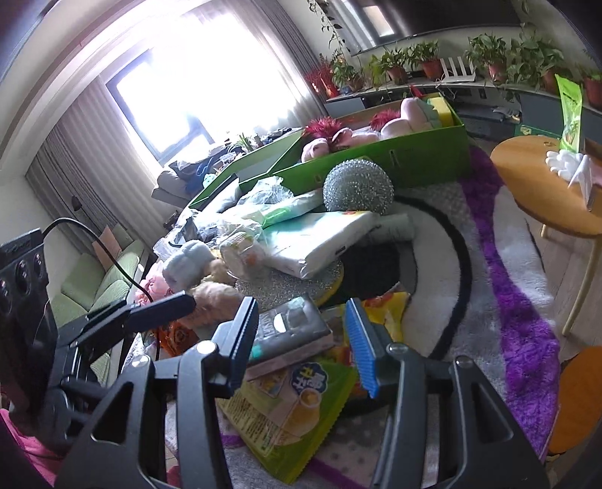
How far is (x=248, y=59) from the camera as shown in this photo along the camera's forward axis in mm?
1990

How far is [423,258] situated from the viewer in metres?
0.181

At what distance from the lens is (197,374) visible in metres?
0.061

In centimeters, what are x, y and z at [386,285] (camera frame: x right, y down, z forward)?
(7.0, 3.4, 18.2)

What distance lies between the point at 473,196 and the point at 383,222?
0.361 feet

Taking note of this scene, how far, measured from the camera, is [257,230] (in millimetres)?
210

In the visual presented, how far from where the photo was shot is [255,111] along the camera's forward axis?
7.698ft

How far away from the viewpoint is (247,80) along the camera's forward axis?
2126mm

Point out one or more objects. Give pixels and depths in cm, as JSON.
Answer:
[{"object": "grey tissue pack", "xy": [290, 331], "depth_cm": 13.7}]

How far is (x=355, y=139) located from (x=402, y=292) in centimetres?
21.2

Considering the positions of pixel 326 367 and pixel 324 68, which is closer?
pixel 326 367

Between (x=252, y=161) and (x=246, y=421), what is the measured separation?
22.62 inches

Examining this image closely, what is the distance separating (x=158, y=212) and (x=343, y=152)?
8.815 feet

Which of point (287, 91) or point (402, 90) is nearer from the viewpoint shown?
point (402, 90)

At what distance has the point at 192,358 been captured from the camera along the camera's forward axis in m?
0.068

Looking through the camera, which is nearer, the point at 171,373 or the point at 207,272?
the point at 171,373

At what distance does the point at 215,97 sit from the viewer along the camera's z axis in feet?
6.933

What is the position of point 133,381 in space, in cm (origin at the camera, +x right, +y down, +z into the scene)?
(-5.7, 4.6, 5.2)
